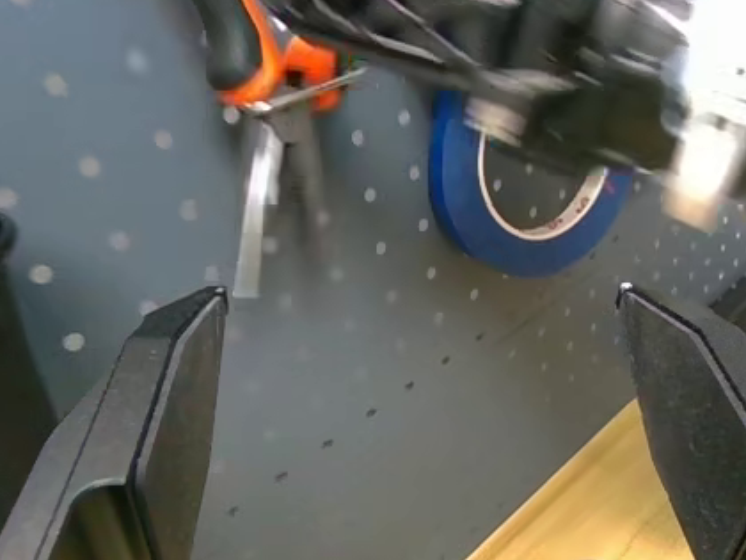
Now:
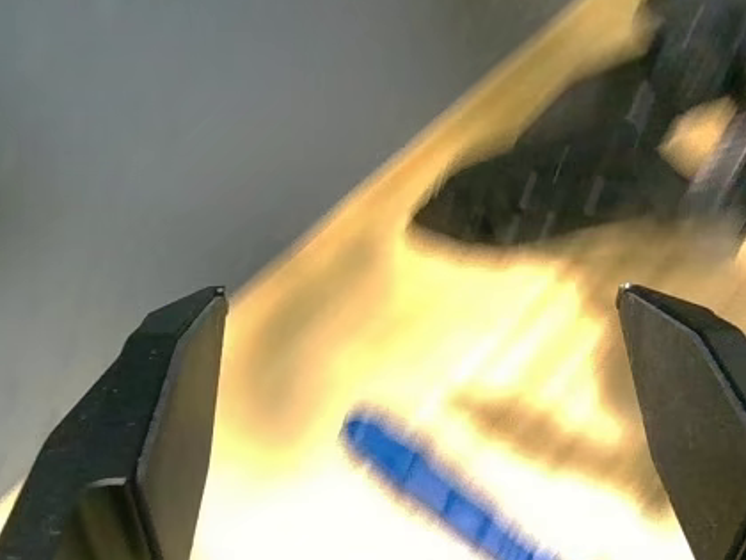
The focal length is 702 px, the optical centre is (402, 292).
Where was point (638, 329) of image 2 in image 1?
on the gripper
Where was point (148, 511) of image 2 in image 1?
on the gripper
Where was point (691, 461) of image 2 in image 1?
on the gripper
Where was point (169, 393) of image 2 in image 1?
on the gripper
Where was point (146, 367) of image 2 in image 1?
on the gripper
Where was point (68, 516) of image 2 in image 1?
on the gripper
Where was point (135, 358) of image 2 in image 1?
on the gripper
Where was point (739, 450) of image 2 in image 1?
on the gripper
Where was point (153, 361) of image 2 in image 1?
on the gripper
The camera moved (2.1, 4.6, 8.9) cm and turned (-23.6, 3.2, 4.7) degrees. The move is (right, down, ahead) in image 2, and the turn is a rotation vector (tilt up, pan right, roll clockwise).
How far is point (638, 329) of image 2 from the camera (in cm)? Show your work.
Same point in image 1: it moves with the camera, so can't triangulate
Depth by eye ≈ 12.2 cm
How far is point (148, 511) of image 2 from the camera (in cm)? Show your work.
Same point in image 1: it moves with the camera, so can't triangulate
Depth by eye ≈ 8.3 cm
